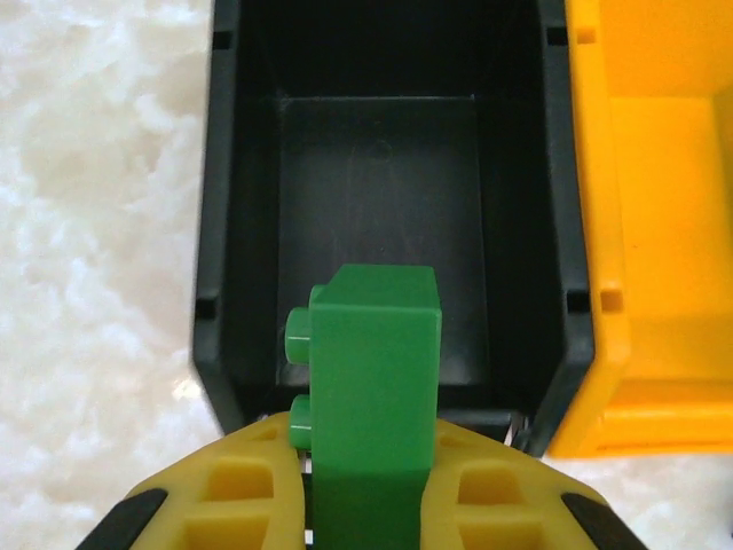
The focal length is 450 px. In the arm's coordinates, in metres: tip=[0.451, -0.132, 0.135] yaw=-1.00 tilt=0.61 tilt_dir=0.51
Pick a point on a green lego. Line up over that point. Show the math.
Green lego: at (378, 367)
Spot straight below the gripper: (351, 391)
Gap right in the picture ≈ 0.000 m
Gap up in the picture ≈ 0.017 m
Picture right, in the arm's axes = (cos(yaw), sin(yaw)) = (cos(-1.00), sin(-1.00)) = (0.540, -0.841)
Picture up, in the arm's axes = (-sin(yaw), cos(yaw)) = (0.841, 0.540)
Move = gap right × picture right + gap up × picture up = 0.000 × (0.540, -0.841) + 0.017 × (0.841, 0.540) = (0.014, 0.009) m
Goal = tip + move = (0.451, -0.132) + (0.014, 0.009) = (0.465, -0.123) m
Distance to move = √(0.014² + 0.009²) = 0.017 m
Lined up before moving (within 0.02 m)? 0.017 < 0.02, so yes
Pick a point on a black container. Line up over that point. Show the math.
Black container: at (219, 229)
Spot straight below the gripper: (351, 391)
Gap right in the picture ≈ -0.043 m
Gap up in the picture ≈ 0.055 m
Picture right, in the arm's axes = (cos(yaw), sin(yaw)) = (cos(-1.00), sin(-1.00)) = (0.540, -0.841)
Picture up, in the arm's axes = (-sin(yaw), cos(yaw)) = (0.841, 0.540)
Move = gap right × picture right + gap up × picture up = -0.043 × (0.540, -0.841) + 0.055 × (0.841, 0.540) = (0.023, 0.066) m
Goal = tip + move = (0.451, -0.132) + (0.023, 0.066) = (0.474, -0.066) m
Distance to move = √(0.023² + 0.066²) = 0.070 m
Lined up before moving (within 0.02 m)? 0.070 ≥ 0.02, so no
